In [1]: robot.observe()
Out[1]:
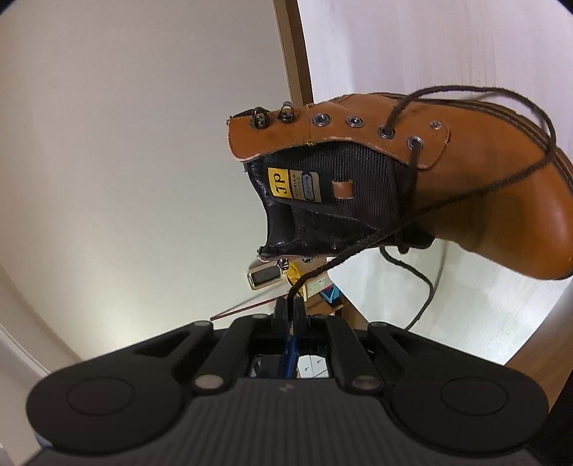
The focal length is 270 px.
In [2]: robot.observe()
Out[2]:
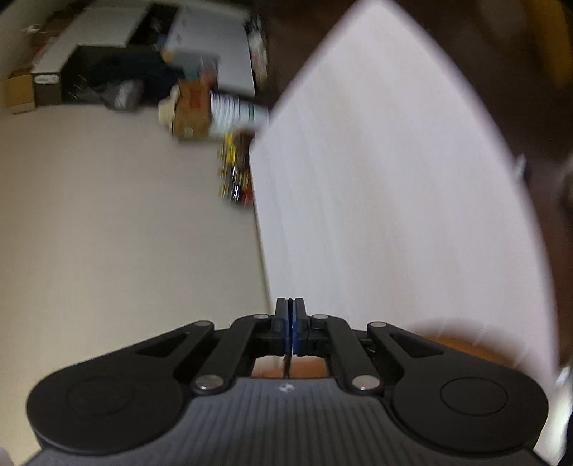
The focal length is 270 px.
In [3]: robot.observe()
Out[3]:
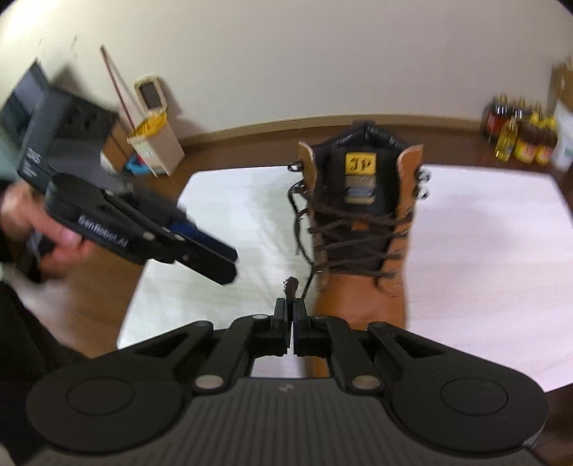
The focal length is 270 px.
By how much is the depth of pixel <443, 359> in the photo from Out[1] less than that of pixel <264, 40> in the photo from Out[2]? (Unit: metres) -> 1.868
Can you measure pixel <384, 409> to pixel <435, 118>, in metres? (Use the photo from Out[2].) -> 0.203
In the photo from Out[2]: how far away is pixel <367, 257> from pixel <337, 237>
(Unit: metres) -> 0.048
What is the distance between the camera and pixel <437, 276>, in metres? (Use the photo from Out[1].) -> 0.237
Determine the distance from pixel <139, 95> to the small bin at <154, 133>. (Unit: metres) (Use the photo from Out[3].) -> 0.384
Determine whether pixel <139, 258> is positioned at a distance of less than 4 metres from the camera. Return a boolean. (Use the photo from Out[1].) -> true
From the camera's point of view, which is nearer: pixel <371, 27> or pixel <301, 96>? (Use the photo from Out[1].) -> pixel <371, 27>
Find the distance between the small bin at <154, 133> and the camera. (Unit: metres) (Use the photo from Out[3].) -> 1.466
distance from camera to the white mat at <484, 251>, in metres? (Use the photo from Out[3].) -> 0.293
